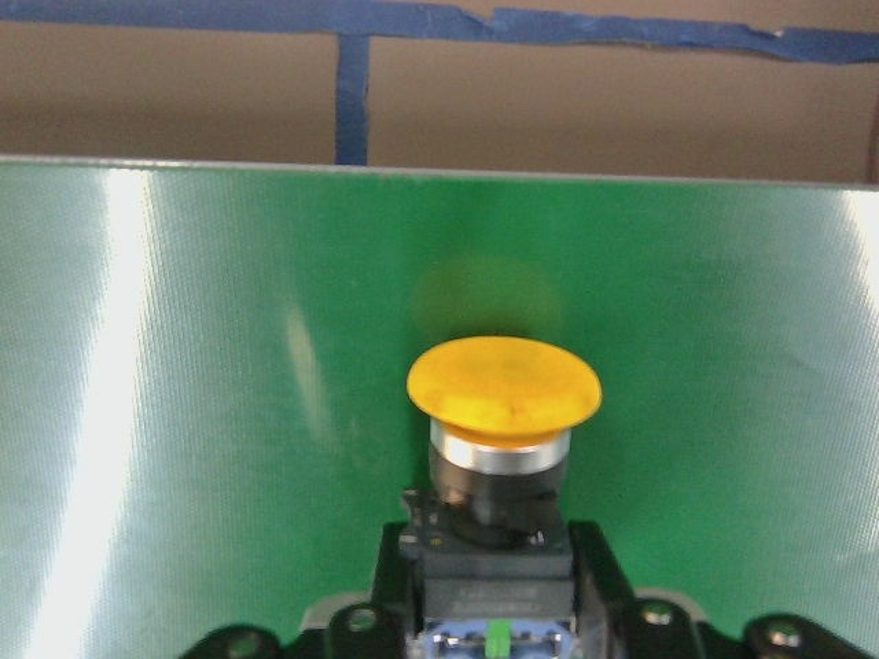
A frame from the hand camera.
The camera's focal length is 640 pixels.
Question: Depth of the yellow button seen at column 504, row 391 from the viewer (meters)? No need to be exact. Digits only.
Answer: 0.13

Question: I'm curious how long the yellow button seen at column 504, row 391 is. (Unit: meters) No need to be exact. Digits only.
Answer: 0.04

